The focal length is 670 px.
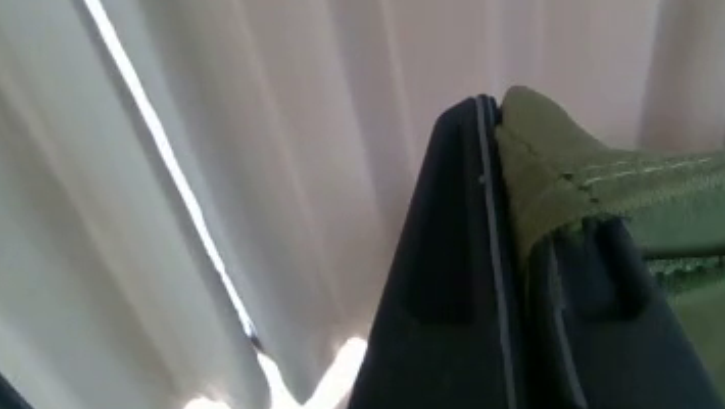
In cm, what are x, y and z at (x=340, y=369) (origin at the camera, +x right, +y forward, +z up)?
(-3.6, 111.0, -26.1)

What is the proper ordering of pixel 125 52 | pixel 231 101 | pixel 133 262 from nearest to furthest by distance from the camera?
1. pixel 125 52
2. pixel 231 101
3. pixel 133 262

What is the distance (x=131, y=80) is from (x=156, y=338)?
453 millimetres

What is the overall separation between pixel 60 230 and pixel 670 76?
79.4 centimetres

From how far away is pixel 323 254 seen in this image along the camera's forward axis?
36.96 inches

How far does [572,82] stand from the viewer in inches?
33.27

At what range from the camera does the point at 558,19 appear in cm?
78.1

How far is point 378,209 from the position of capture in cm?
84.9

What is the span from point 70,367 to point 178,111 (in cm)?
40.2

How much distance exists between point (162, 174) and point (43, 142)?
0.402 ft

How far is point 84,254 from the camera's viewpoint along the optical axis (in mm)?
837

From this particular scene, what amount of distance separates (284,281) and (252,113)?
10.61 inches

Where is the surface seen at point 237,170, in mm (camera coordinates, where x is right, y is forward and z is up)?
(-142, 778, 43)

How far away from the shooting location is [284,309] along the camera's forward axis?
3.128ft

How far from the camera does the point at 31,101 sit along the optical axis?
0.682 m

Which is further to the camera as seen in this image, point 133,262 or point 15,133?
point 133,262

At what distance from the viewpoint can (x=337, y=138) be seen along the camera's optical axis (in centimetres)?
76.6

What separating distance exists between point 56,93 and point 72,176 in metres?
0.123

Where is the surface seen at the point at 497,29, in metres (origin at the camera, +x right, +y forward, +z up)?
(0.146, 0.706, 0.195)

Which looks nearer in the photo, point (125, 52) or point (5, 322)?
point (125, 52)

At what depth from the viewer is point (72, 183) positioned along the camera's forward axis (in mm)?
768

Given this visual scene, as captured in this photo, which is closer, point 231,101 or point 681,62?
point 231,101

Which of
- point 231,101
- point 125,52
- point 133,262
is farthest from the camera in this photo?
point 133,262
